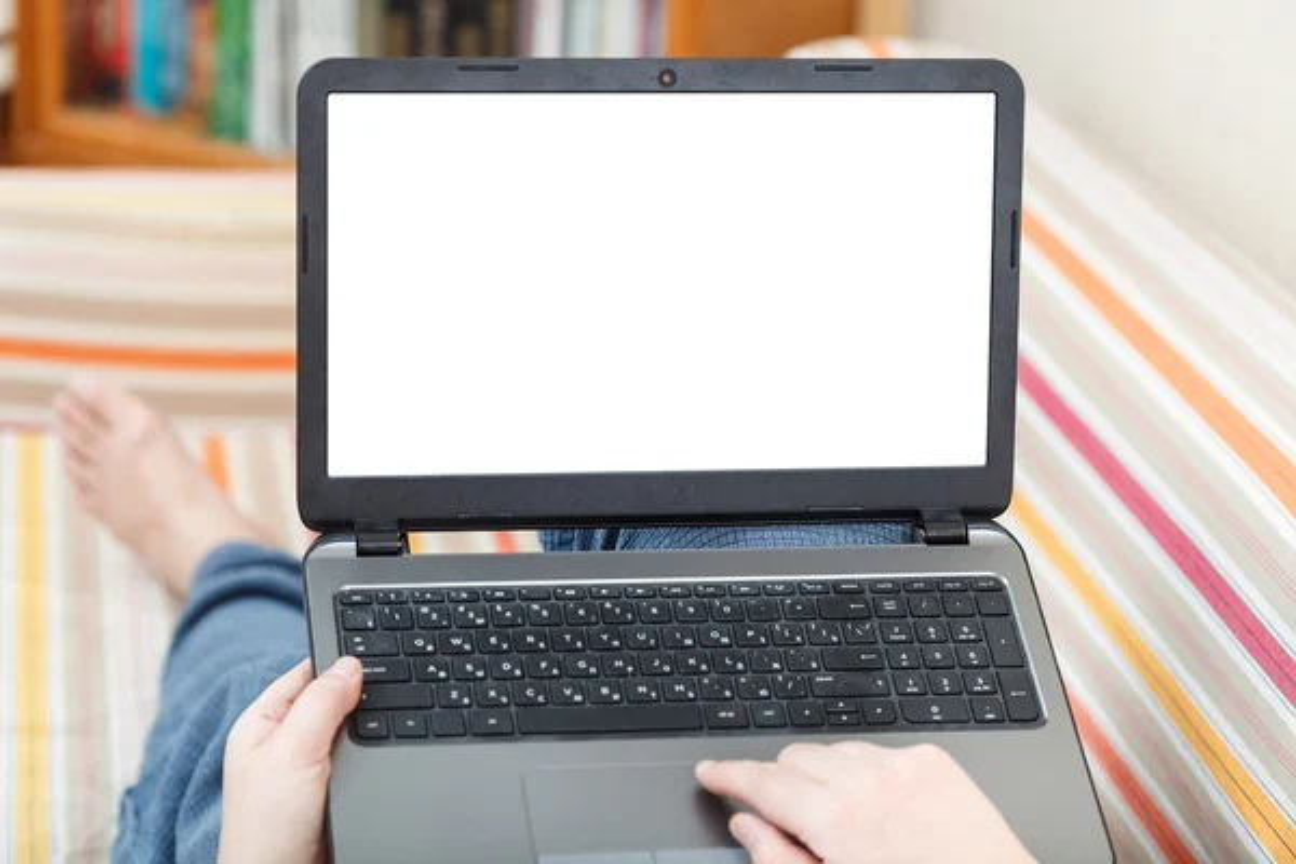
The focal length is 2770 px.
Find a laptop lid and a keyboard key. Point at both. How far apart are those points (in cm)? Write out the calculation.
Laptop lid: pixel (655, 288), depth ~ 148.1 cm
Keyboard key: pixel (610, 720), depth ~ 135.2 cm
Offset across the image ~ 21.8 cm
Depth offset = 148.1 - 135.2 = 12.9 cm
Total distance = sqrt(offset across the image**2 + depth offset**2) = sqrt(21.8**2 + 12.9**2) = 25.3 cm
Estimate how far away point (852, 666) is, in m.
1.392
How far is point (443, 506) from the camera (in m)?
1.443
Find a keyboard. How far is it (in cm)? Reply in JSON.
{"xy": [685, 662], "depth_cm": 138.3}
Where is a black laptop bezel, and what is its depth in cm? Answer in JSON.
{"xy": [642, 487], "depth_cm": 146.5}
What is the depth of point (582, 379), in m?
1.472
